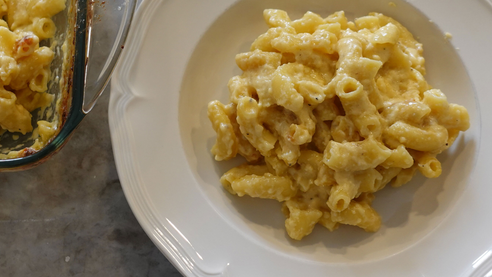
> is the portion of pasta on plate at (332, 118) closer than 20 cm to the camera
No
> Distance of point (297, 28) from the lens? No need to be exact.
40 cm
> how far is it the portion of pasta on plate at (332, 118) to point (125, 124)
No need to be exact.
11 cm
> the depth at point (334, 228)? No need to be exact.
39 cm
> Depth to point (405, 103), please. No need to be exact.
39 cm
> Work out how far point (125, 124) is from the camera's viewpoint. No need to be exact.
39 cm
> Not the pixel distance, the real one: how far is point (297, 28) from point (405, 103)? No need to be exact.
7 cm
